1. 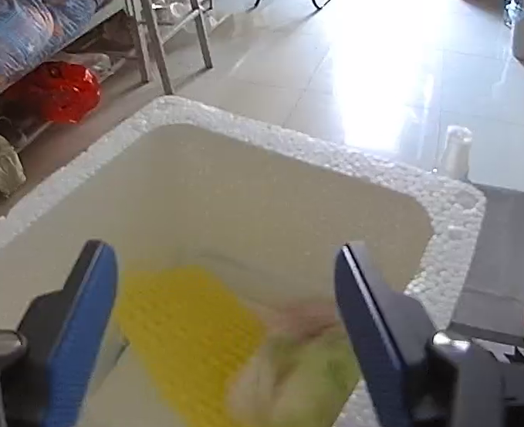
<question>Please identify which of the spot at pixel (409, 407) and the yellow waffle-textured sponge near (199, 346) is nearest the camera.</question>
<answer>spot at pixel (409, 407)</answer>
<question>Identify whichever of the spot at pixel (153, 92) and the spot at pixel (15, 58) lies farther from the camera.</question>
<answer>spot at pixel (153, 92)</answer>
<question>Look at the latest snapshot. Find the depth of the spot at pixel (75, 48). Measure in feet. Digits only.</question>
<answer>6.9</answer>
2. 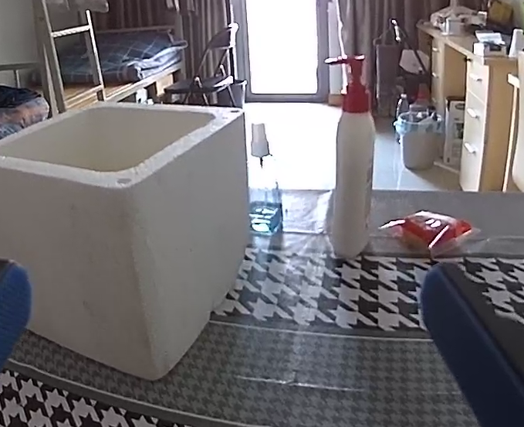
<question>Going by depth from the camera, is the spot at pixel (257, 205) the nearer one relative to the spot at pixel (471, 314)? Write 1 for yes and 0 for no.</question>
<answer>0</answer>
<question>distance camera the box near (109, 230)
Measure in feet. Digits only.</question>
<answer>0.9</answer>
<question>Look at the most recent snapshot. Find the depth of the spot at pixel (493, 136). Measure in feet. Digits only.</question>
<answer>5.8</answer>
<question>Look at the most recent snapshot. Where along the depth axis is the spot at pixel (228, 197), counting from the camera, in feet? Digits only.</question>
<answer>1.3</answer>
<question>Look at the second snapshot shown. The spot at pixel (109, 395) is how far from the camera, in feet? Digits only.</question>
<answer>1.0</answer>
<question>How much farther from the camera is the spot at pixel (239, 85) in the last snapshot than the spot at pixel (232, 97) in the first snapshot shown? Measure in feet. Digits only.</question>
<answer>5.0</answer>
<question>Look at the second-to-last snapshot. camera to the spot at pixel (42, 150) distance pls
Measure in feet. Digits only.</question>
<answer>5.6</answer>
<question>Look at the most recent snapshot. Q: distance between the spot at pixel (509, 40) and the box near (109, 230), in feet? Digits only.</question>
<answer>6.5</answer>
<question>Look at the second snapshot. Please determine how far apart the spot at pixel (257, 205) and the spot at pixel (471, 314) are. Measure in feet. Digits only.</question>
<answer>1.4</answer>
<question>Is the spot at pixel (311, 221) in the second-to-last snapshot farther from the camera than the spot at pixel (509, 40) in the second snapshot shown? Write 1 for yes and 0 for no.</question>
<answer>0</answer>
